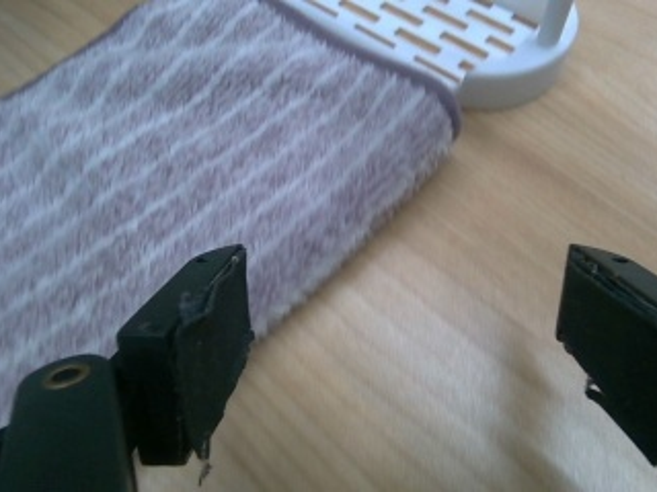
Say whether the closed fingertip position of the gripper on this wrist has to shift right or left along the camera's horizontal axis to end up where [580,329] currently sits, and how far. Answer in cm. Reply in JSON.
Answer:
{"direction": "right", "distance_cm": 3.2}

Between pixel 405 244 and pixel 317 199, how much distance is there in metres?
0.031

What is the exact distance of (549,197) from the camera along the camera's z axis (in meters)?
0.139

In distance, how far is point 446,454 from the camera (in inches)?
4.38

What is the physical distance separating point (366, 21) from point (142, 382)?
0.169 m

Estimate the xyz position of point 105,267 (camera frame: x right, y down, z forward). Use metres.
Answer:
(-0.066, 0.006, 0.139)

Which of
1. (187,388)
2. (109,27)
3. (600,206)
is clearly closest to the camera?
(187,388)

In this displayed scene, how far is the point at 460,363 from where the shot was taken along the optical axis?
0.120 meters

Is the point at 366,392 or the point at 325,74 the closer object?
the point at 366,392

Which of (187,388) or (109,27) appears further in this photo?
(109,27)

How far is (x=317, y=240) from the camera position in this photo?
0.425 feet

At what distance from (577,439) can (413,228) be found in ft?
0.241

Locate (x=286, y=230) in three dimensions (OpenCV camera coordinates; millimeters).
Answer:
(-12, -5, 133)

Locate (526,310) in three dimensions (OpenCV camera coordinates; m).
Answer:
(0.057, 0.019, 0.124)

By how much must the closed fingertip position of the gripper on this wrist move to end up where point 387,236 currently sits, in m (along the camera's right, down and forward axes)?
(0.001, -0.009, 0.030)

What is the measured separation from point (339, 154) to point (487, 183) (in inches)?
1.96

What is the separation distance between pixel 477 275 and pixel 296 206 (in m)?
0.058

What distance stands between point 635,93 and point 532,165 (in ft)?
0.169

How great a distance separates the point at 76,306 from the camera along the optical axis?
0.135 m

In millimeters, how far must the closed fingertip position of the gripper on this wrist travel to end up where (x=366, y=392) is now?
36

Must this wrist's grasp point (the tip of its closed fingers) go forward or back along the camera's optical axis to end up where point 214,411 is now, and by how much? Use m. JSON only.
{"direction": "back", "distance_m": 0.033}

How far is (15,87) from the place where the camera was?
19.8 centimetres

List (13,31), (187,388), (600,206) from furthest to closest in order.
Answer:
1. (13,31)
2. (600,206)
3. (187,388)

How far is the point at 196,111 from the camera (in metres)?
0.162

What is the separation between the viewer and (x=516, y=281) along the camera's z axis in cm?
12.8

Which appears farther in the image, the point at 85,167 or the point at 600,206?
the point at 85,167

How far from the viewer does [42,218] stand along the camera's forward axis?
0.150 m
